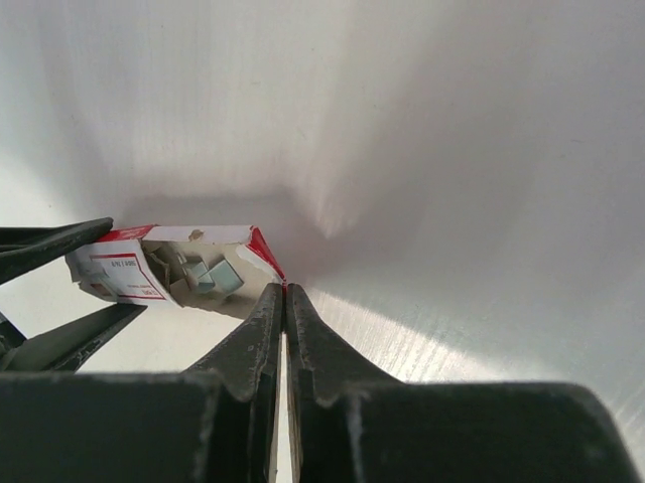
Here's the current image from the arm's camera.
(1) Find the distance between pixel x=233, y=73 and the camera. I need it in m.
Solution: About 0.140 m.
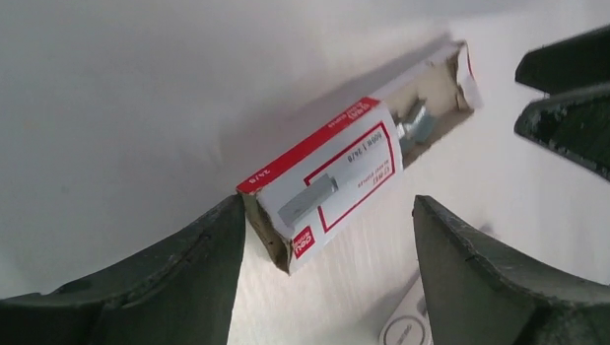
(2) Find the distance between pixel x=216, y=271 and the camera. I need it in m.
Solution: About 0.111 m.
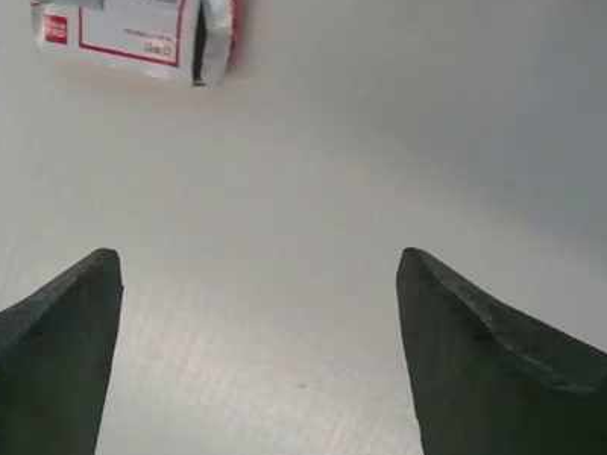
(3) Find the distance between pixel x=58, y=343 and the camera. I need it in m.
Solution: About 0.101 m.
